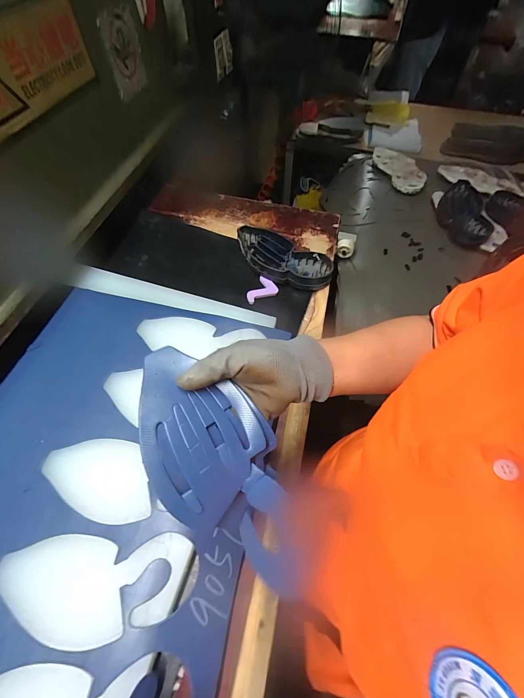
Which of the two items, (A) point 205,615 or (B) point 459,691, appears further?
(A) point 205,615

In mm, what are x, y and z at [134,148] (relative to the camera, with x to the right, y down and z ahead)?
(-273, -429, 617)

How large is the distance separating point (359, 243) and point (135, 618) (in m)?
0.866

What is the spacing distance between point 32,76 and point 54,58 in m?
0.058

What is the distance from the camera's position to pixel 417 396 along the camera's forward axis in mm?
239

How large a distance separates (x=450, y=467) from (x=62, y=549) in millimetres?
424

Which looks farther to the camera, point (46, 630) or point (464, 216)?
point (464, 216)

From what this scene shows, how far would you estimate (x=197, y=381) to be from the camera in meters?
0.249

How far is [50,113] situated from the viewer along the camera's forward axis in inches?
17.52

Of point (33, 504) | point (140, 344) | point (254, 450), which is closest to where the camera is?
point (254, 450)

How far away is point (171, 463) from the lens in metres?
0.231

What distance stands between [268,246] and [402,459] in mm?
514

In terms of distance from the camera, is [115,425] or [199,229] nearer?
[115,425]

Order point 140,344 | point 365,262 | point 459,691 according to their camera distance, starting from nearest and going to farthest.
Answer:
1. point 459,691
2. point 140,344
3. point 365,262

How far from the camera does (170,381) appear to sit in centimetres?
25.9

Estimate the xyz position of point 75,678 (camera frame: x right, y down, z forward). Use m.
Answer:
(-0.189, 0.334, 0.293)

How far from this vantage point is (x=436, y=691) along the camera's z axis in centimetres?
13.8

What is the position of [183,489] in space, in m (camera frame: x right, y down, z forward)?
(-0.063, 0.112, 0.231)

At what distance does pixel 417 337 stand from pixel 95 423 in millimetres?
443

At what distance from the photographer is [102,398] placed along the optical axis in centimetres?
43.6

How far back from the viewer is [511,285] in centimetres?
23.5

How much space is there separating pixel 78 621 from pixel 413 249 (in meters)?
0.946

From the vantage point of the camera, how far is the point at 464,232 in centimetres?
76.3
